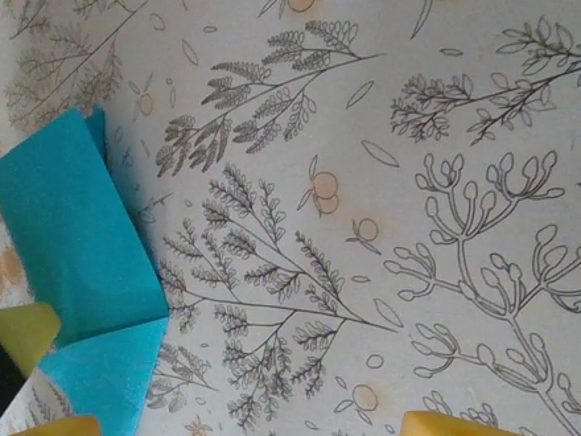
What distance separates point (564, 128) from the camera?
124 mm

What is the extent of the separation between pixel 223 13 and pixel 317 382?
135 millimetres

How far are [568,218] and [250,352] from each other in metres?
0.120

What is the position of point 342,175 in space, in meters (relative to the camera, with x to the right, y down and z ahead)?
(0.016, -0.013, 0.164)

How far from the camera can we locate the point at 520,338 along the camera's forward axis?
0.135 meters

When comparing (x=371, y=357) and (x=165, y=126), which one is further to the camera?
(x=165, y=126)

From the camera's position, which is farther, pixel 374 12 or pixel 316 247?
pixel 316 247

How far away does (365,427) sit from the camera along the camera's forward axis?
168 mm

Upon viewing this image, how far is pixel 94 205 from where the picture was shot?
0.237 m

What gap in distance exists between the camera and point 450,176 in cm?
14.2

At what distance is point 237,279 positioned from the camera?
19.9 cm

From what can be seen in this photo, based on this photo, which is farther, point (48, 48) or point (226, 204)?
point (48, 48)

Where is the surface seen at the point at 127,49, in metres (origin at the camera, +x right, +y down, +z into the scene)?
(-0.073, -0.075, 0.227)

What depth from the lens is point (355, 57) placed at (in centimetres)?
15.6

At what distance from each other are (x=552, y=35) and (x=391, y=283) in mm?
75

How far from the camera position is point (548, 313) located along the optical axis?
13.0 cm

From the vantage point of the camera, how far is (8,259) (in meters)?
0.342

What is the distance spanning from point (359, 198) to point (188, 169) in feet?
0.266

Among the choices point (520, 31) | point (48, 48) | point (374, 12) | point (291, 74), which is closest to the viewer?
point (520, 31)

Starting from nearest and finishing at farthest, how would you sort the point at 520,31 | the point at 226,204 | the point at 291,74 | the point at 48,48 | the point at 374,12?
1. the point at 520,31
2. the point at 374,12
3. the point at 291,74
4. the point at 226,204
5. the point at 48,48

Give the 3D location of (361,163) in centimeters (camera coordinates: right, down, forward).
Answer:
(2.1, -1.6, 15.9)
